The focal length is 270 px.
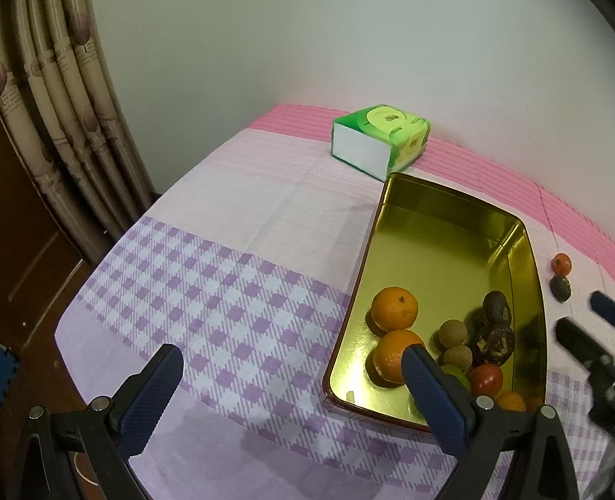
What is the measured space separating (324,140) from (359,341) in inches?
12.96

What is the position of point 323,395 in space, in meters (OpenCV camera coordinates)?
(0.013, 0.107, 0.176)

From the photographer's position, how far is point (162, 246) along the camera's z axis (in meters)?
0.266

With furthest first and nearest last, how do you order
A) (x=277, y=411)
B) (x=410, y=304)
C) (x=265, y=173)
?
(x=265, y=173) > (x=410, y=304) > (x=277, y=411)

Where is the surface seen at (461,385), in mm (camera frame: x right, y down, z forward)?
(53, 45, 71)

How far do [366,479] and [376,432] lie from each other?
38 millimetres

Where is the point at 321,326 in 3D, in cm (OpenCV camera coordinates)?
(1.2, 6.2, 21.2)

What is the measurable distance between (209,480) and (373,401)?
0.454 feet

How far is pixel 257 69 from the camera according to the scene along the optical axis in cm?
49.0

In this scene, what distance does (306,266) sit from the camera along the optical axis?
250 millimetres

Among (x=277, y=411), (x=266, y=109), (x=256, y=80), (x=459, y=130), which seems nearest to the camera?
(x=277, y=411)

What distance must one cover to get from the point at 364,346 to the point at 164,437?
0.177 m

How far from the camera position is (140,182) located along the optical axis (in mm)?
928

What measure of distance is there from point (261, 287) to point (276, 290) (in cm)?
1.3

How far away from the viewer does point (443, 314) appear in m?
0.217

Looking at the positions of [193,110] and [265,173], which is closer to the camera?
[265,173]

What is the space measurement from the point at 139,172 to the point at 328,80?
2.822ft

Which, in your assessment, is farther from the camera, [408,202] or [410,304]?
[408,202]

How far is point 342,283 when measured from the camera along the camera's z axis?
0.238 m

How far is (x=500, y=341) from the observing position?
0.165 m

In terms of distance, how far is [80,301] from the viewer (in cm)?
21.8

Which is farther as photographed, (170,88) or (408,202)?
(170,88)

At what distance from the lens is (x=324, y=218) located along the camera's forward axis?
29.2cm
